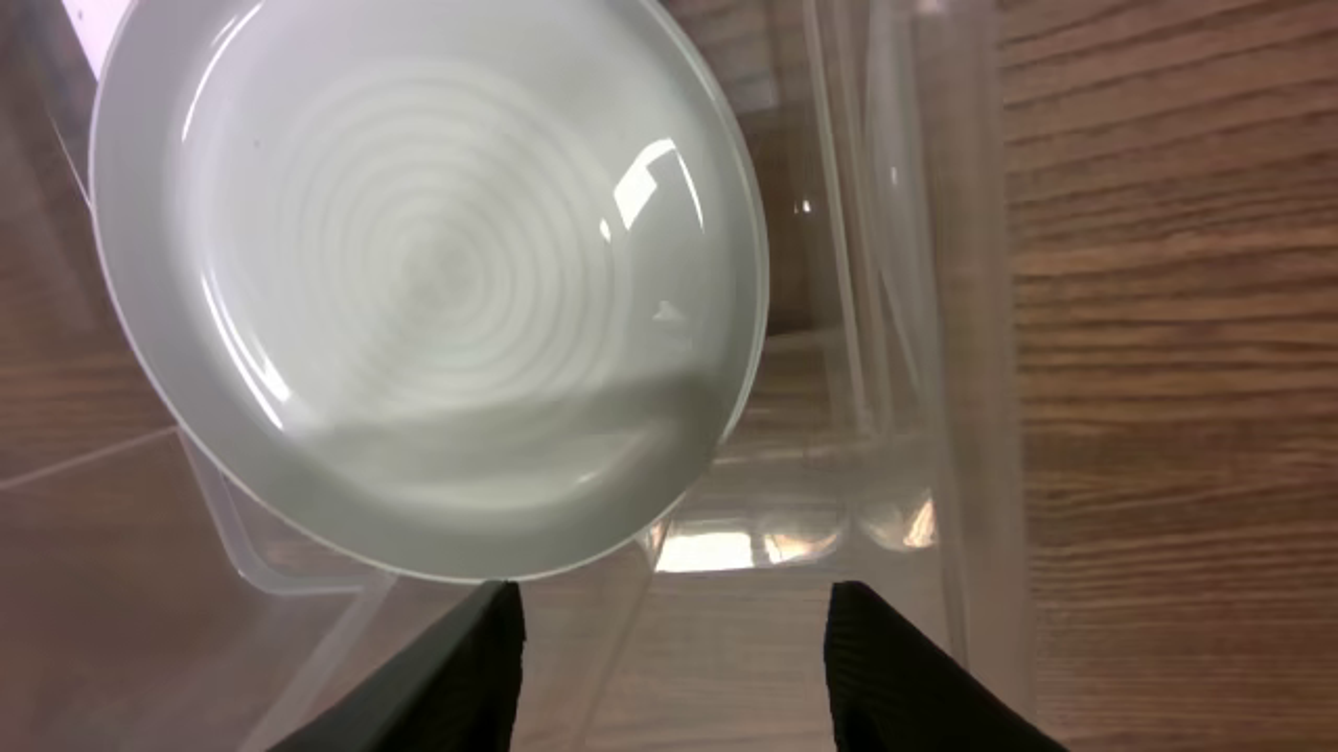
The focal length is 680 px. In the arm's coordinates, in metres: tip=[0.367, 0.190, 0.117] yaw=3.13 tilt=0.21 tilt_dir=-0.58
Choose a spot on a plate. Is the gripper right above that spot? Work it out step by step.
Plate: pixel (429, 207)
Going straight down, the gripper lands at: (729, 384)
Gap right in the image ≈ -0.091 m
Gap up in the image ≈ 0.046 m
Image right, in the arm's axes = (cos(yaw), sin(yaw)) = (cos(3.13), sin(3.13)) = (-1.000, 0.012)
Image up, in the arm's axes = (-sin(yaw), cos(yaw)) = (-0.012, -1.000)
Move = gap right × image right + gap up × image up = -0.091 × (-1.000, 0.012) + 0.046 × (-0.012, -1.000) = (0.090, -0.047) m
Goal = tip + move = (0.367, 0.190) + (0.090, -0.047) = (0.457, 0.143) m
Distance to move = √(0.090² + (-0.047)²) = 0.102 m
Lined up (within 0.02 m)? 0.102 ≥ 0.02, so no
